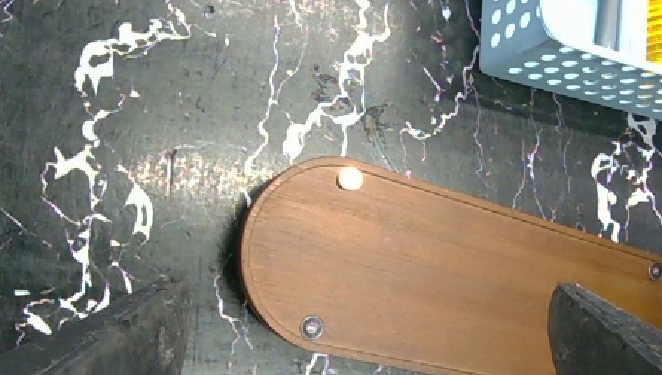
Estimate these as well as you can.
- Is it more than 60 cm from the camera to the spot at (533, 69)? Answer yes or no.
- No
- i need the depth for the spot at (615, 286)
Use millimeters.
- About 386 mm
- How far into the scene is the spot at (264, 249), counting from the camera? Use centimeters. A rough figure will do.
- About 32 cm
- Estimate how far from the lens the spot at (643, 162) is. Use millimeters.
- About 442 mm
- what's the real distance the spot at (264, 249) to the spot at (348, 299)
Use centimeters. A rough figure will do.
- About 5 cm
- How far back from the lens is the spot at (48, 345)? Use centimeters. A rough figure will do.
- About 10 cm
